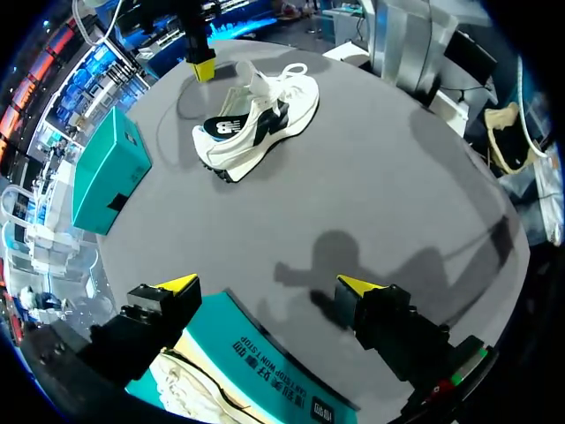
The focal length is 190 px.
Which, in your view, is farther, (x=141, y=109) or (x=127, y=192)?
(x=141, y=109)

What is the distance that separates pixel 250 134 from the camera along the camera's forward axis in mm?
281

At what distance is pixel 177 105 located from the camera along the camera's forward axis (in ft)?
1.62

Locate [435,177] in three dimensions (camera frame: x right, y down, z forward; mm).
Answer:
(311, -68, 263)

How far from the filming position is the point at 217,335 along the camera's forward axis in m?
0.18

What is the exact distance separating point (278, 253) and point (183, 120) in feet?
1.52

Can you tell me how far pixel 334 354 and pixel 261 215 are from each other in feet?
0.89

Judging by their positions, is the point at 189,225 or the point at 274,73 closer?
the point at 189,225

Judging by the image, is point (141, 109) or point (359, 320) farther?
point (141, 109)

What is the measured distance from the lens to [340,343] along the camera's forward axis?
23.2 cm

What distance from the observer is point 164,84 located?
605mm

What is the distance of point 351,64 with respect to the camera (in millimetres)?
673

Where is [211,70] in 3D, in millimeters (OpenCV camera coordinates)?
(-86, -186, 183)

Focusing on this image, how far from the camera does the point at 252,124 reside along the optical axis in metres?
0.27

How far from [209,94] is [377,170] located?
1.677ft

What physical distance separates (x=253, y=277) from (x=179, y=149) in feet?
1.20

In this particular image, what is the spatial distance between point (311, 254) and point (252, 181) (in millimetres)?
168

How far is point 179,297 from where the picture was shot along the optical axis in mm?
77

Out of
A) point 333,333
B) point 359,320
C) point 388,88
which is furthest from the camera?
point 388,88

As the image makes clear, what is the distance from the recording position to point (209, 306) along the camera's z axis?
22.8 cm

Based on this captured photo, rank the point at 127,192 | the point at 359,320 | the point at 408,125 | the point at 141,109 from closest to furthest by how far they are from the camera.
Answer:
the point at 359,320 → the point at 408,125 → the point at 127,192 → the point at 141,109

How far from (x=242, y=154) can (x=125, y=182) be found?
0.37 metres

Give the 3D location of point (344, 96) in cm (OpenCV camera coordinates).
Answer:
(15.8, -26.7, 35.5)
